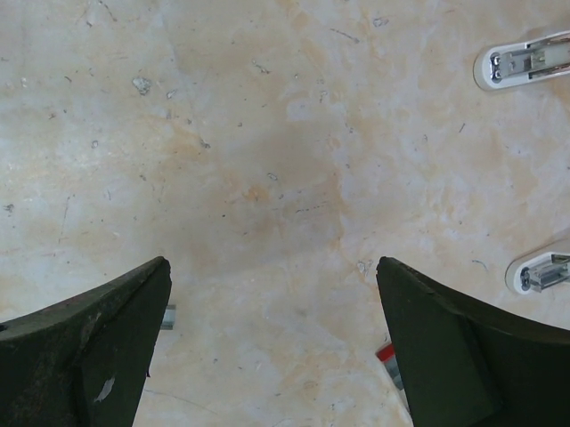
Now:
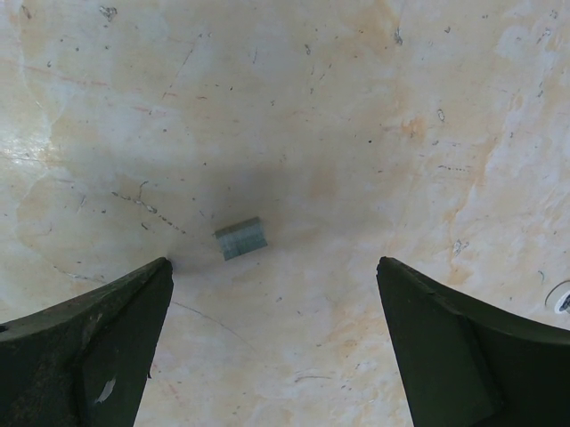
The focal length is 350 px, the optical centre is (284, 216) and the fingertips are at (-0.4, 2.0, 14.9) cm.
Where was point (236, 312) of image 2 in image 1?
[182, 382]
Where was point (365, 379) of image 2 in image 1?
[351, 419]
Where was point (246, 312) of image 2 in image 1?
[191, 380]
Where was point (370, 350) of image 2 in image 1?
[337, 387]
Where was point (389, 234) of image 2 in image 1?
[285, 277]
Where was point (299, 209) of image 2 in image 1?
[193, 282]
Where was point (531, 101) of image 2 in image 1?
[347, 138]
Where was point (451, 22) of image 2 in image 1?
[240, 119]
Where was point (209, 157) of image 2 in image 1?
[106, 268]
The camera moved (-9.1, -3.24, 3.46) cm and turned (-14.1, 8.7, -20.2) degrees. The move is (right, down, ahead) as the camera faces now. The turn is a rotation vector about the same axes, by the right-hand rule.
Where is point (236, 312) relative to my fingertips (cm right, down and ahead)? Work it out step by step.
Same point in image 1: (182, 382)
Lens distortion: small
Corrected for the turn = (182, 382) rotated by (14.1, -8.7, 20.2) degrees = (94, 242)
Shift in x = 94 - 236 = -142 px
Pixels from centre = 94 - 284 = -190 px
Depth = (focal length · move right - pixels from centre · move ahead) / shift = (350 · (-9.1) - (-190) · 3.46) / (-142) = (-3185 - (-657.4)) / (-142) = -2527.6 / (-142) = 17.8 cm
Right of the camera = (x - centre x) · depth / focal length = (236 - 284) · 17.8 / 350 = -2.4 cm
Down from the camera = (y - centre y) · depth / focal length = (312 - 216) · 17.8 / 350 = 4.9 cm
From the fingertips = (right, down, depth) - fingertips = (-2.4, 4.9, 17.8) - (-0.4, 2.0, 14.9) = (-2.0, 2.9, 2.9) cm
Between the fingers? no
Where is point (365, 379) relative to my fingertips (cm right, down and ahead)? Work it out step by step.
Same point in image 1: (351, 419)
Lens distortion: small
Corrected for the turn = (351, 419) rotated by (14.1, -8.7, 20.2) degrees = (242, 318)
Shift in x = 242 - 365 = -123 px
Pixels from centre = 242 - 284 = -42 px
Depth = (focal length · move right - pixels from centre · move ahead) / shift = (350 · (-9.1) - (-42) · 3.46) / (-123) = (-3185 - (-145.32)) / (-123) = -3039.68 / (-123) = 24.7 cm
Right of the camera = (x - centre x) · depth / focal length = (365 - 284) · 24.7 / 350 = 5.7 cm
Down from the camera = (y - centre y) · depth / focal length = (379 - 216) · 24.7 / 350 = 11.5 cm
From the fingertips = (right, down, depth) - fingertips = (5.7, 11.5, 24.7) - (-0.4, 2.0, 14.9) = (6.1, 9.5, 9.8) cm
Between the fingers? no
